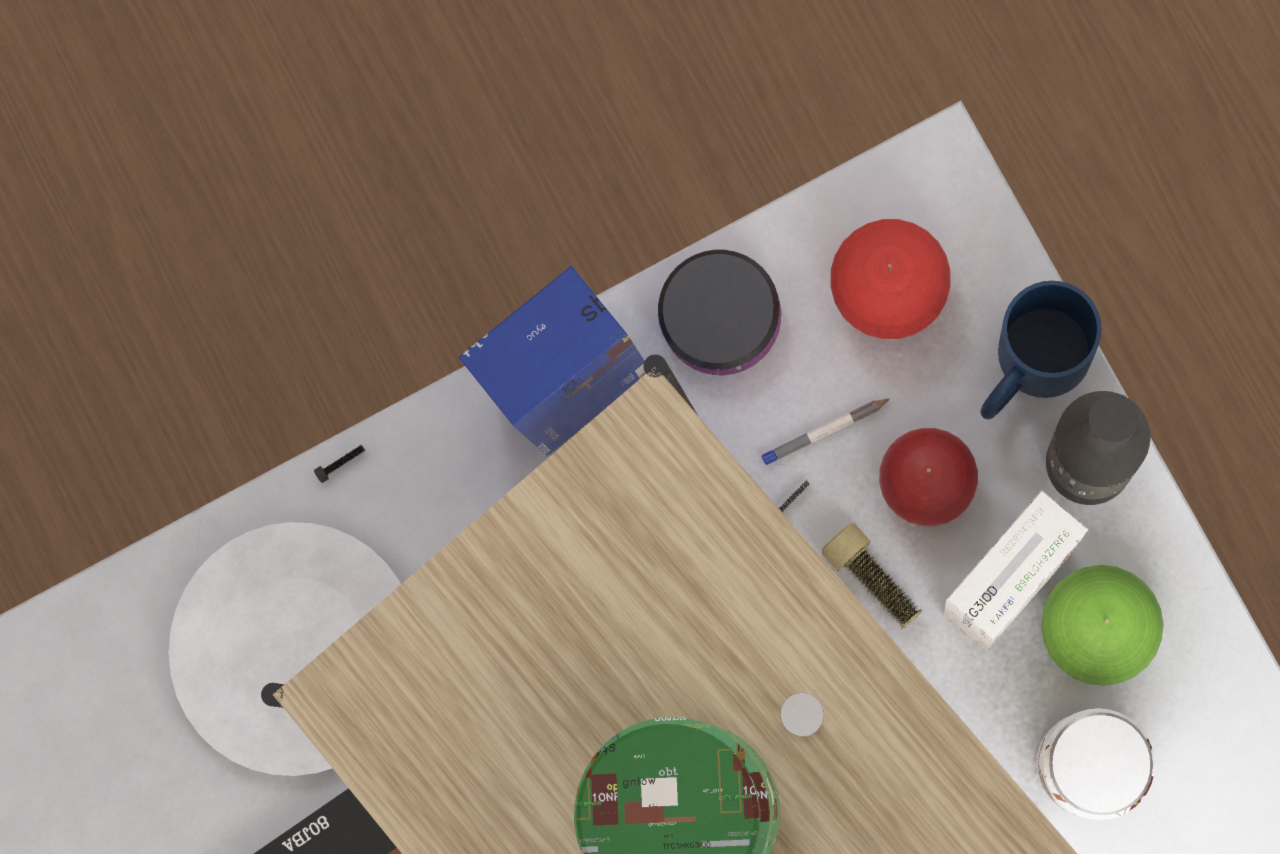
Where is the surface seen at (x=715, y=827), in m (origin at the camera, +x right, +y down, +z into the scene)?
(0.030, 0.159, 1.065)

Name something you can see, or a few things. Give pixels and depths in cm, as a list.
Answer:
- box (1013,570): 168.1 cm

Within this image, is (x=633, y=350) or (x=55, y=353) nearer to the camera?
(x=633, y=350)

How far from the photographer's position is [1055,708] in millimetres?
1842

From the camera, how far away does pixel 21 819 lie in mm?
1905

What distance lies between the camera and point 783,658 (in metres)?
1.187

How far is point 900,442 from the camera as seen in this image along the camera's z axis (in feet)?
5.998

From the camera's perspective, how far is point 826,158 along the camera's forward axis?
2.746 meters

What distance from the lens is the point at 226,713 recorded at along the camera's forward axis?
74.37 inches

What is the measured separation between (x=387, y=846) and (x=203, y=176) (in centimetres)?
114.0

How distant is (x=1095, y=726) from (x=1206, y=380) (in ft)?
3.386

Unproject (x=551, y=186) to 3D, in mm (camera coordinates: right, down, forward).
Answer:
(-91, -248, 2772)

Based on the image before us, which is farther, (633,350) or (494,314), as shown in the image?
(494,314)

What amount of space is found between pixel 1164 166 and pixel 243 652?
1221mm

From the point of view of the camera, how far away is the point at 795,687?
1.185 metres

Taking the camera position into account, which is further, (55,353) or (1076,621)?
(55,353)

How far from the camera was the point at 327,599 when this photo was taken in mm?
1899

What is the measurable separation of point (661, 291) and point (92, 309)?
1.099 m
